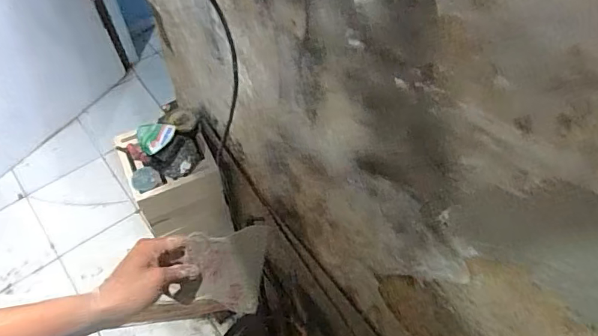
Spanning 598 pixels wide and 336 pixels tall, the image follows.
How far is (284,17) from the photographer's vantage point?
58.4 cm

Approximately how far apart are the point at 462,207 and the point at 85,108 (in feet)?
6.136

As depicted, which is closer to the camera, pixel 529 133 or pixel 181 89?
pixel 529 133

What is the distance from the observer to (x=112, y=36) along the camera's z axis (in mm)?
1983

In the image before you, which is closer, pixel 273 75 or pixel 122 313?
pixel 122 313

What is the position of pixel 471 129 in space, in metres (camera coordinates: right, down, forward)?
(0.156, -0.034, 0.421)

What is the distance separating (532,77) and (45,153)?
192.0cm

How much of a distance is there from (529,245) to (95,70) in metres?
1.969

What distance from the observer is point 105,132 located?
1957mm

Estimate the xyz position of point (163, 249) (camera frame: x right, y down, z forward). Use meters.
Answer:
(-0.170, 0.102, 0.581)

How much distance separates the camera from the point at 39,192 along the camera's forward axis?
1771 mm

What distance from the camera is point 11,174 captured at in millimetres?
1802

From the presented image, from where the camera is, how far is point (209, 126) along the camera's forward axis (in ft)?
3.720

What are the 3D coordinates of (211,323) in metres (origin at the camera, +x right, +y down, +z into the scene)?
(-0.284, 0.501, 1.501)

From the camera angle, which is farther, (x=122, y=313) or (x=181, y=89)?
(x=181, y=89)

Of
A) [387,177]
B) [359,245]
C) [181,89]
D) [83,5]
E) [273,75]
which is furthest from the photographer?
[83,5]

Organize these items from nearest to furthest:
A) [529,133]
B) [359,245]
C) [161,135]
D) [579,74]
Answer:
1. [579,74]
2. [529,133]
3. [359,245]
4. [161,135]

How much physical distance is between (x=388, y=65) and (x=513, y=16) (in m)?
0.152

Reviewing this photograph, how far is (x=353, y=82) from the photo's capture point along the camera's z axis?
53.5 cm

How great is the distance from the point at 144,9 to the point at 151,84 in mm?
315

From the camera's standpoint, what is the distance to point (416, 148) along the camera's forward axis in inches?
20.07

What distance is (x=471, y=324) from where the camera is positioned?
0.639m

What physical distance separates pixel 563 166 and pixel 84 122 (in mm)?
1957
